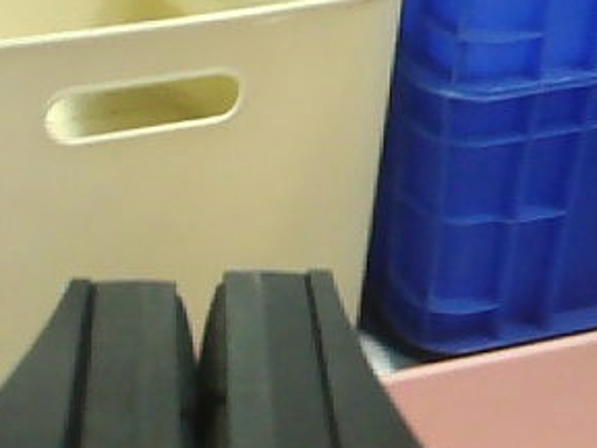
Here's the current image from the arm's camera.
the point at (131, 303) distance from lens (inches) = 4.1
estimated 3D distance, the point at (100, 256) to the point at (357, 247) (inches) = 5.1
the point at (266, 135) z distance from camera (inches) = 16.6
